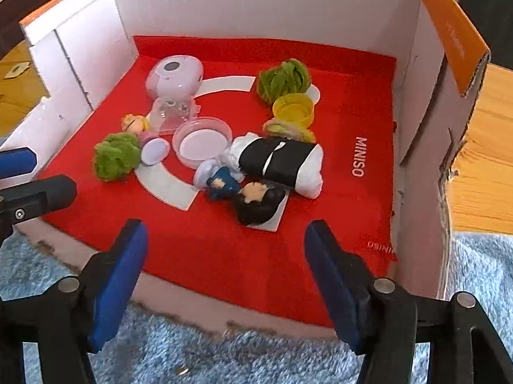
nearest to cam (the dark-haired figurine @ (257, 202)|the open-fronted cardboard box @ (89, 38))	the dark-haired figurine
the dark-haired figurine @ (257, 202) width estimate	25 millimeters
